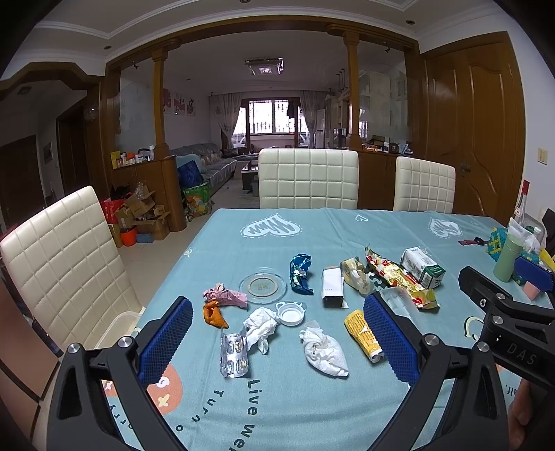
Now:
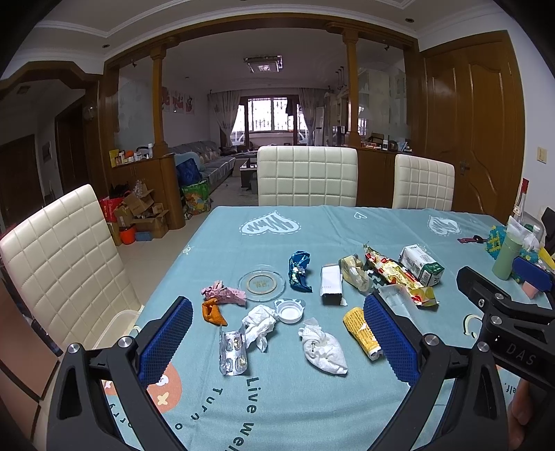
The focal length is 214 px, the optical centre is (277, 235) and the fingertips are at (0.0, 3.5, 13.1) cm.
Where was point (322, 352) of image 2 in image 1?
[324, 354]
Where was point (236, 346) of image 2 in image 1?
[237, 348]
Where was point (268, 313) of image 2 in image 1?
[269, 315]
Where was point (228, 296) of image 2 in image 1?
[229, 298]
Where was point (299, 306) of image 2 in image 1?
[300, 309]
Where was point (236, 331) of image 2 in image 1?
[237, 333]
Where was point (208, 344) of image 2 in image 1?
[209, 346]
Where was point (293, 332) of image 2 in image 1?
[294, 334]
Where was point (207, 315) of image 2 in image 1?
[208, 317]
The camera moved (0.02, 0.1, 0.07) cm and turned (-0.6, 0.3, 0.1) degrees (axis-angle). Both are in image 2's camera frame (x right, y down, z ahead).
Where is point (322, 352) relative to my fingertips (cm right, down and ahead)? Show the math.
Match in image 1: (324, 354)
Lens distortion: too large to triangulate
Depth by eye ≈ 23.1 cm
Right of the camera ≈ 5.6 cm
Down from the camera ≈ 14.4 cm
From the fingertips = (right, down, depth) - fingertips = (5.6, 14.4, 23.1) - (0.0, 3.5, 13.1) = (5.6, 10.9, 10.0) cm
Between the fingers? no
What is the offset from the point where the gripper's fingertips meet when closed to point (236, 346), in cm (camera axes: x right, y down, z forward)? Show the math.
Match in image 1: (237, 348)
Lens distortion: too large to triangulate
Depth by eye ≈ 25.3 cm
Right of the camera ≈ -5.5 cm
Down from the camera ≈ 14.7 cm
From the fingertips = (right, down, depth) - fingertips = (-5.5, 14.7, 25.3) - (0.0, 3.5, 13.1) = (-5.5, 11.2, 12.2) cm
Between the fingers? no
